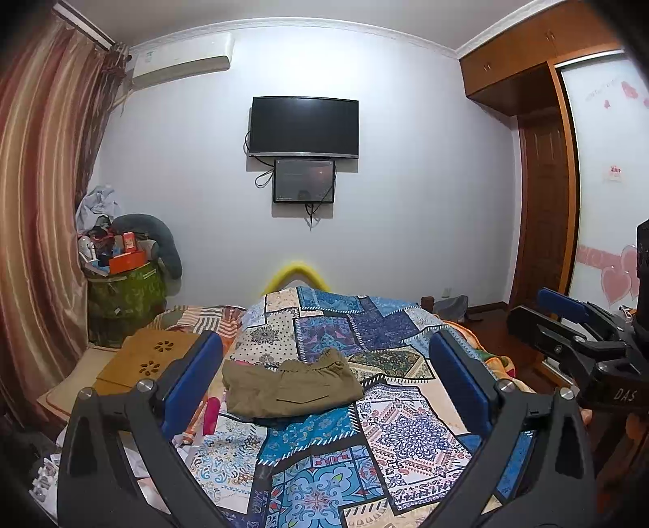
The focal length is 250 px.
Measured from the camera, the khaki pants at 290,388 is 0.51 m away.
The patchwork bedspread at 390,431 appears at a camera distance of 0.37 m.
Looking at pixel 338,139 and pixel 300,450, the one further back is pixel 338,139.
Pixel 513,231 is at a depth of 2.00 m.
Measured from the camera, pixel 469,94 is 1.57 m away.
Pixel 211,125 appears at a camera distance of 1.42 m.
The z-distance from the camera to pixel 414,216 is 1.79 m.
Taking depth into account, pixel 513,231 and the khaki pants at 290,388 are 2.56 m apart.
